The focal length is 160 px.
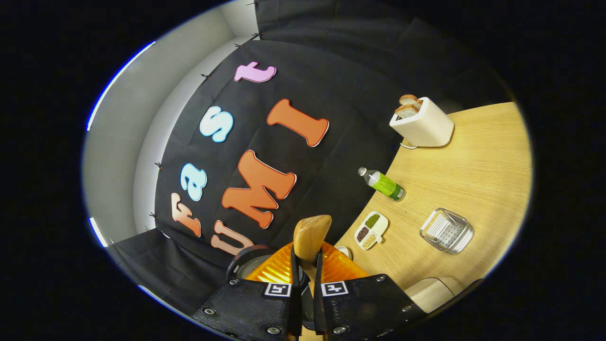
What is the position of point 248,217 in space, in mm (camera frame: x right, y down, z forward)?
(-308, 267, 752)

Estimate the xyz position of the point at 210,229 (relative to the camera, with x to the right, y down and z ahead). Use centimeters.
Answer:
(-60.1, 40.2, 76.7)

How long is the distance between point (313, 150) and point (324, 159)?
73 mm

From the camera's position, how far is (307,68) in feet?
2.156

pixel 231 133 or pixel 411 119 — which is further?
pixel 231 133

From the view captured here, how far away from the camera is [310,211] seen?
2.448 ft

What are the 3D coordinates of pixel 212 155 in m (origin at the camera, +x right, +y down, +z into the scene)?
(-0.514, -0.117, 0.719)

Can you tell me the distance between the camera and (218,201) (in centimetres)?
74.4

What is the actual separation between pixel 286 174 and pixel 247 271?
1.701 feet

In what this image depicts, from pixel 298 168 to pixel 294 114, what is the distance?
0.304 m

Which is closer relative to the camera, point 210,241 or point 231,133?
point 231,133

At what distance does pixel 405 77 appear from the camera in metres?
0.509

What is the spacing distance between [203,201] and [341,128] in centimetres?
90.2

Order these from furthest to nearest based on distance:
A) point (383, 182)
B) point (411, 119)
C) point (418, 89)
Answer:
point (418, 89)
point (383, 182)
point (411, 119)

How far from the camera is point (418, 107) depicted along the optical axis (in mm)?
341

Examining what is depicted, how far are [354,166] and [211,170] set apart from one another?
2.498 feet

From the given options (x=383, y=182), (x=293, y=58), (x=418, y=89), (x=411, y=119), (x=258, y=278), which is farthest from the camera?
(x=293, y=58)

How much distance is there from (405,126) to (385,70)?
0.475 meters

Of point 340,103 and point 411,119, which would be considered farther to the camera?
point 340,103

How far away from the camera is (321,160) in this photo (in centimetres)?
71.9

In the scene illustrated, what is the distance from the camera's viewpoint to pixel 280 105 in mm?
688

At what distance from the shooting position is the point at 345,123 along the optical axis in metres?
0.697

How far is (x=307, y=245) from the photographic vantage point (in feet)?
0.318
